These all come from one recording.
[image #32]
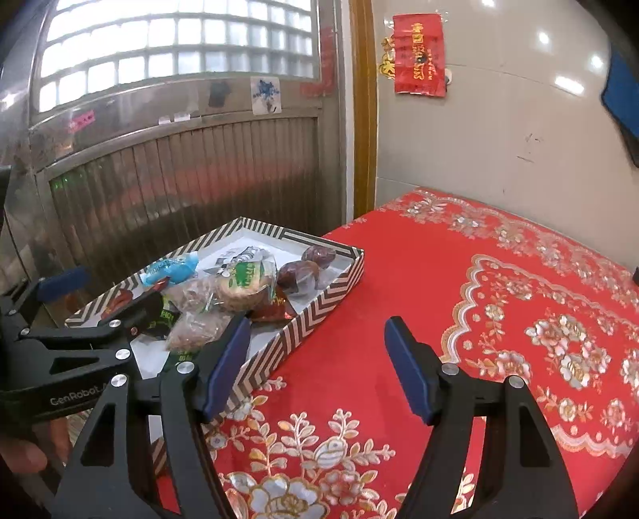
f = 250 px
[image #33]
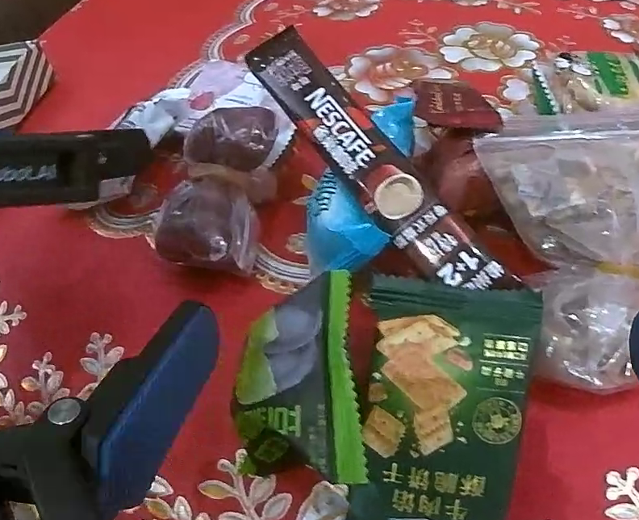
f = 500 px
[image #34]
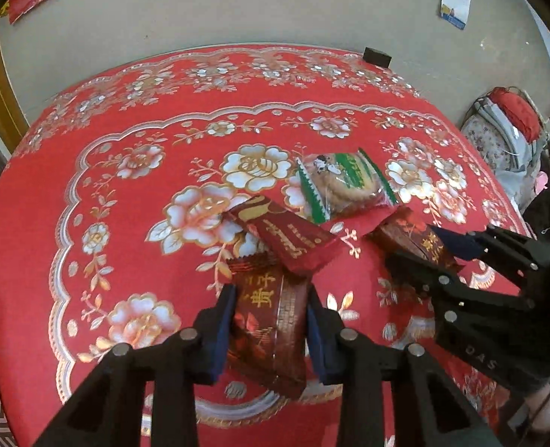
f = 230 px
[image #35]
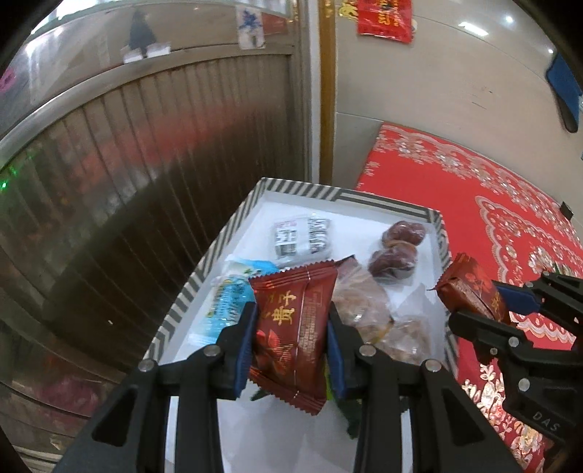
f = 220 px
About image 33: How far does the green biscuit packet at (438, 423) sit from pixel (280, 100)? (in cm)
The distance is about 13.0 cm.

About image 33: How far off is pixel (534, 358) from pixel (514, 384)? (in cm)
About 1.1 cm apart.

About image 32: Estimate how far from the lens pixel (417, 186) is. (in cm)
Estimated at 68.8 cm.

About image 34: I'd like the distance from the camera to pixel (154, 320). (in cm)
Looks like 11.5 cm.

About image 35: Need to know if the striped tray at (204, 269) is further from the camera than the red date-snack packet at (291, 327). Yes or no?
Yes

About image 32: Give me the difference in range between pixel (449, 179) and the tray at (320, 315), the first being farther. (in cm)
37.8 cm more distance.

